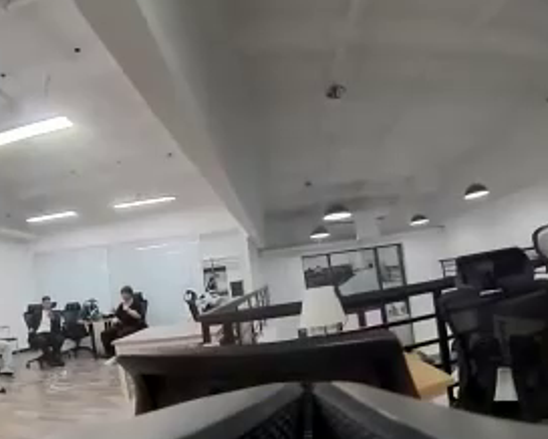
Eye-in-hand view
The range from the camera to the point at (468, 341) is 1.15 m.
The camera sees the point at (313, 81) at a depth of 3.57 m.
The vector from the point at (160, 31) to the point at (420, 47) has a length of 3.06 m.
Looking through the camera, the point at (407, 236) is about 6.37 m away.
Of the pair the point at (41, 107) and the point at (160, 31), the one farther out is the point at (41, 107).
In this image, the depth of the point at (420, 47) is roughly 3.00 m.
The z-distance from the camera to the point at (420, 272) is 6.20 m.
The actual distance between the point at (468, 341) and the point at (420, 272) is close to 5.60 m.
